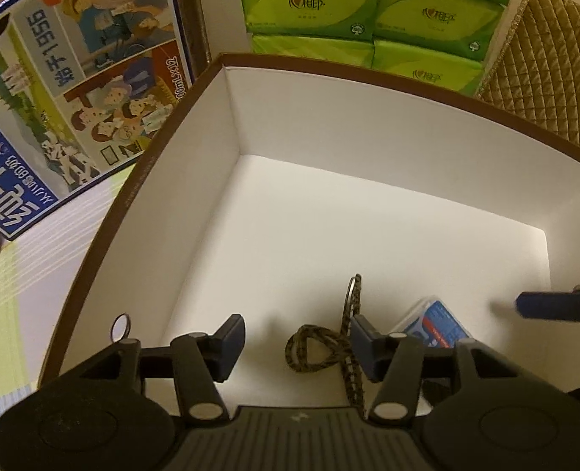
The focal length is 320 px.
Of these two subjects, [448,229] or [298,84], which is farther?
[448,229]

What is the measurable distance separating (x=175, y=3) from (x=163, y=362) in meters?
0.26

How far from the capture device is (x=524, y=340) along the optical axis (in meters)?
0.21

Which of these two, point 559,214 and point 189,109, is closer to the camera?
point 189,109

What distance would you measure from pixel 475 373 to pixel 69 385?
104 millimetres

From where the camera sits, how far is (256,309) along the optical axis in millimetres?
236

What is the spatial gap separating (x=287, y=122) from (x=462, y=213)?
0.19 meters

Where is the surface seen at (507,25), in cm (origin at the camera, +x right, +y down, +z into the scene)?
(52.3, -51.9, 49.6)

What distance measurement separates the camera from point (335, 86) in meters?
0.21

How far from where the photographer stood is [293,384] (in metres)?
0.21

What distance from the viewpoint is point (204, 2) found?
880mm

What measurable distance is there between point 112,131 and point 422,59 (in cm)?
33.3

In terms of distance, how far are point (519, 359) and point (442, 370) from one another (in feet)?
0.67

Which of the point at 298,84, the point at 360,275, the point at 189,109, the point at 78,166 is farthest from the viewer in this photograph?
the point at 78,166

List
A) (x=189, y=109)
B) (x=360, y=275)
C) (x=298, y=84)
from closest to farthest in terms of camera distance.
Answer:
(x=189, y=109), (x=298, y=84), (x=360, y=275)

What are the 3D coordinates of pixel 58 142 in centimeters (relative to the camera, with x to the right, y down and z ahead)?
(-22.1, -9.0, 23.1)

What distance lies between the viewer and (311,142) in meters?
0.27

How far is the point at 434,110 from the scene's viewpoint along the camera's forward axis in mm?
201

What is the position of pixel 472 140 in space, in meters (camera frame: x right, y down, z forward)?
(0.142, -0.076, 0.210)

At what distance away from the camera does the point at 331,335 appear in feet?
0.66

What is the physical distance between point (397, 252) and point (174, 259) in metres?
0.18

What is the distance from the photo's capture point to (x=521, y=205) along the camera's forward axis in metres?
0.24
